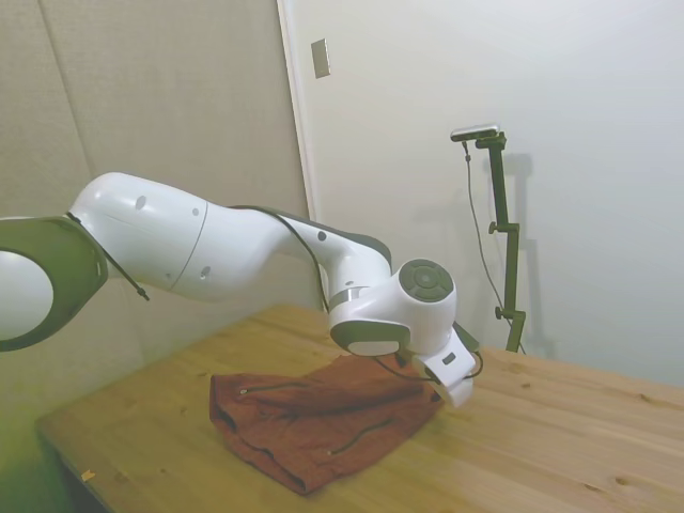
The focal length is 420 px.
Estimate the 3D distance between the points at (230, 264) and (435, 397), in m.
0.474
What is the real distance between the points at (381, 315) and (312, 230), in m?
0.148
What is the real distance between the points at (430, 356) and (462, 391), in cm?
7.6
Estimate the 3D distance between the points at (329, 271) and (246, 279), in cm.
18.5
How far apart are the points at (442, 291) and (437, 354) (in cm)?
13.7
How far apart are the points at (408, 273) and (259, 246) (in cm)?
19.2
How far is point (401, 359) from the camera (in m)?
0.789
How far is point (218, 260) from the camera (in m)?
0.428
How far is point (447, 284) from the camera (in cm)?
52.8
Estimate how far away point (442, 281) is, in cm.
52.9
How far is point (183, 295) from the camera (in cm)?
44.5
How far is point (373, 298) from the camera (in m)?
0.545
